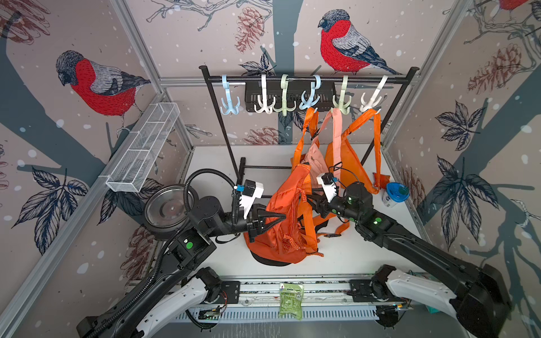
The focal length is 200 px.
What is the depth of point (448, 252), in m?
0.810
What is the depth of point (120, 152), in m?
0.713
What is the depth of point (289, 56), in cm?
90.3
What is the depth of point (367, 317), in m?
0.701
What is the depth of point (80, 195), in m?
0.595
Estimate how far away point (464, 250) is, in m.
0.725
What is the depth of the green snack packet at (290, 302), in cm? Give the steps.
Edge pixels: (279, 301), (302, 302)
Physical size ≈ 8.0 cm
Size in pixels = √((302 - 279)² + (302 - 301)²) = 23 px
Depth = focal length × physical size / size in pixels = 200 × 8.0 / 23 = 69.6 cm
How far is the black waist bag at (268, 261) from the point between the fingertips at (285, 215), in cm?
35.1
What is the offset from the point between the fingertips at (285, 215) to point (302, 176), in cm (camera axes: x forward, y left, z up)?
-1.1, -4.6, 10.8
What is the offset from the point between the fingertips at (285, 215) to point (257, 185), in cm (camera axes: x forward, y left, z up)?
-5.0, 6.8, 8.7
